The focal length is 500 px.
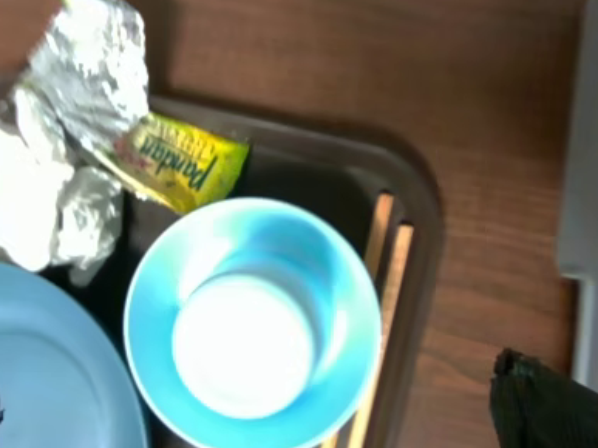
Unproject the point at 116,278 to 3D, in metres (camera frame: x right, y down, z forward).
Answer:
(-0.108, 0.032, 0.284)

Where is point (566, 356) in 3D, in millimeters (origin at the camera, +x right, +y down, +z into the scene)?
(136, 68, 277)

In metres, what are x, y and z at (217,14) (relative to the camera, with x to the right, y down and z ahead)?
(-0.051, -0.129, 0.302)

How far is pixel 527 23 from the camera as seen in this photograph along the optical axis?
29.6cm

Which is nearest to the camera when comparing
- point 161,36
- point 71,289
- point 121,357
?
point 121,357

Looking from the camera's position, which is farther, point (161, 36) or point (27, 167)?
point (161, 36)

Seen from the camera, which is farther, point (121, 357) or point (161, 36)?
point (161, 36)

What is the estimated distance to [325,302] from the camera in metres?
0.236

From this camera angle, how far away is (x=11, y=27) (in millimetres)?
306

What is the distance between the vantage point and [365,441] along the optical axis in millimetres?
273

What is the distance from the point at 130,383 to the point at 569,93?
276 millimetres

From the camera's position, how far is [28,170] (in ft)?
0.769

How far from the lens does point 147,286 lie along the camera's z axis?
24.1cm

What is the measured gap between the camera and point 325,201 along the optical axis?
286mm

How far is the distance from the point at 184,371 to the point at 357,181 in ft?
0.477

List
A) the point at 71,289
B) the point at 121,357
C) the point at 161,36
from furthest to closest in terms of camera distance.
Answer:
the point at 161,36 > the point at 71,289 > the point at 121,357

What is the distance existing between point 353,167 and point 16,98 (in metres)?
0.182

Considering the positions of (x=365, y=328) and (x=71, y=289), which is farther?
(x=71, y=289)

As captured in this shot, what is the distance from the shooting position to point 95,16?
9.97 inches

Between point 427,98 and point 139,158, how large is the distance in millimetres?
165

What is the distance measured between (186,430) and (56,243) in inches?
4.46

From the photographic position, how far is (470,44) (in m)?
0.296

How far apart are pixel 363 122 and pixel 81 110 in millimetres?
158
